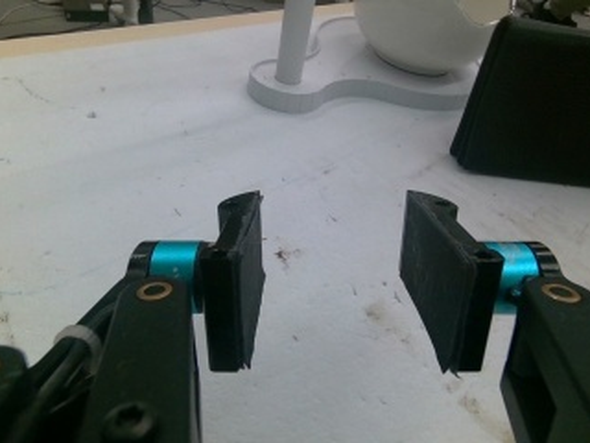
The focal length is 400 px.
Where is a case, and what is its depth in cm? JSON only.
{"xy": [581, 111], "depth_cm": 26.1}
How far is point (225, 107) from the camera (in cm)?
28.1
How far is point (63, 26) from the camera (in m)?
1.67
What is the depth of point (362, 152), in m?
0.27
